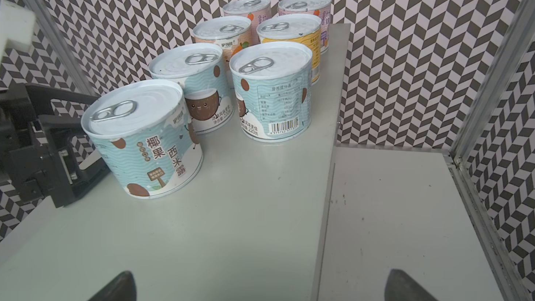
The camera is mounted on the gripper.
| measured depth of the light blue can at pixel 271,67 (centimetres) | 20.8 |
| required jaw opening for the light blue can at pixel 271,67 (centimetres) | 6.6 |
| the light-blue can at pixel 136,124 z-depth (centimetres) | 17.4 |
